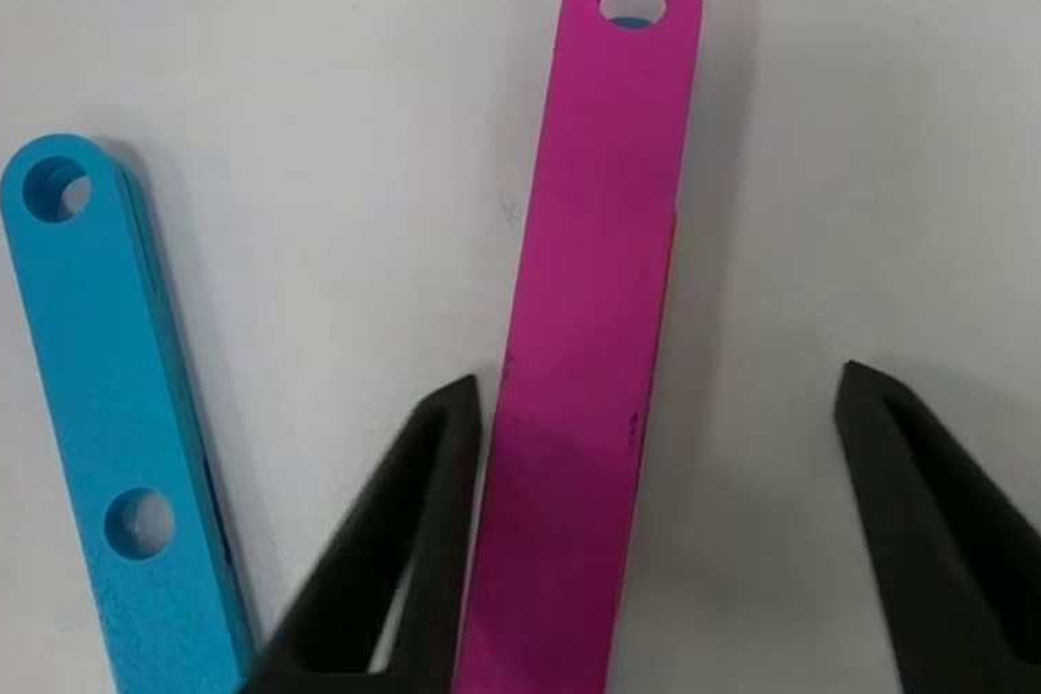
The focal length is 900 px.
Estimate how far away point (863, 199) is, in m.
0.13
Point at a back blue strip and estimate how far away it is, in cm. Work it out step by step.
Position in the image: (113, 451)
Endpoints: (67, 489), (207, 455)
Size in the image = √((207 - 67)² + (489 - 455)²) = 144 px
Physical size ≈ 1.9 cm
Distance from the camera = focal length · physical size / size in the image = 900 · 1.9 / 144 = 11.9 cm
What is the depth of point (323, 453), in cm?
13.3
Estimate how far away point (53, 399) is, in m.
0.13
